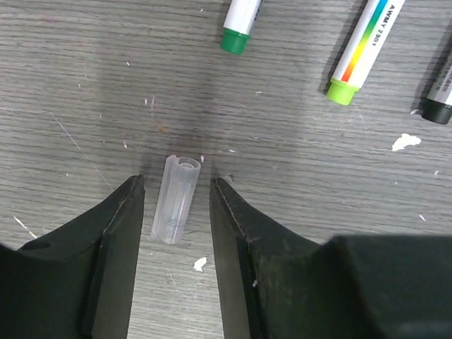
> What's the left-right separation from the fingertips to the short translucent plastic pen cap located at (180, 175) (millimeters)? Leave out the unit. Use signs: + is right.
2
